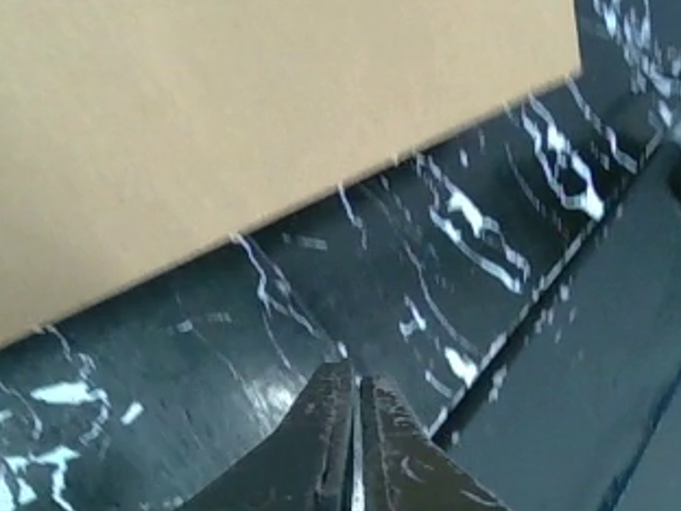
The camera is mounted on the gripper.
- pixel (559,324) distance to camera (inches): 11.7
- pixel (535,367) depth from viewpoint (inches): 11.1
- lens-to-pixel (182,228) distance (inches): 7.0
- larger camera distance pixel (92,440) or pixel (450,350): pixel (450,350)
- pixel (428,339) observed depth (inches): 10.4
